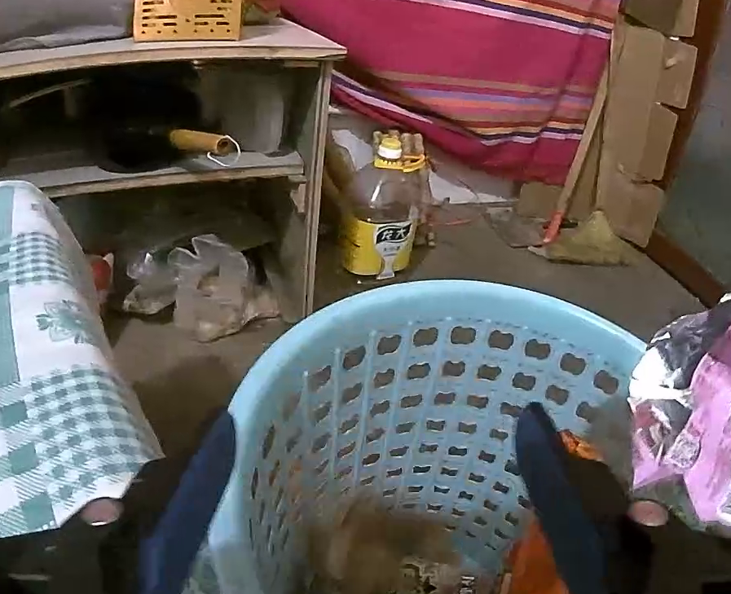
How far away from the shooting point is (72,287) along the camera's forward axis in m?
0.271

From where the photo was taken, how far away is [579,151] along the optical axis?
1341mm

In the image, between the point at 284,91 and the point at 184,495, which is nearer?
the point at 184,495

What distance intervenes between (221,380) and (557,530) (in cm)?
84.1

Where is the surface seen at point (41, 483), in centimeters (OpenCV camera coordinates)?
(-12.7, 7.3, 15.8)

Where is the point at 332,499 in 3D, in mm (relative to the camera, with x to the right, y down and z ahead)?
(-22, 130, 306)

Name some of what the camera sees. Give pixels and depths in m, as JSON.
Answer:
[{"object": "oil bottle", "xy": [382, 217], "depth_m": 1.039}, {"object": "light blue perforated plastic basket", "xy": [431, 339], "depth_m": 0.281}]

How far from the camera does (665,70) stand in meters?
1.248

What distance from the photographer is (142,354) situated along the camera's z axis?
871 millimetres

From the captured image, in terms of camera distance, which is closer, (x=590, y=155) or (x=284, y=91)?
(x=284, y=91)

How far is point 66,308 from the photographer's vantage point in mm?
244

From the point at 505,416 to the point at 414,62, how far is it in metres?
0.975

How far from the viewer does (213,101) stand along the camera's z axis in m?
0.775

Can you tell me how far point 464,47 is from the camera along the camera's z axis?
3.558 ft

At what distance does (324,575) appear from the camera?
0.929ft

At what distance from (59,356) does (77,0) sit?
1.978ft

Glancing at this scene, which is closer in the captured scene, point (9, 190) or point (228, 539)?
point (228, 539)

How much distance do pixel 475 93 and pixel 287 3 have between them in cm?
53.5
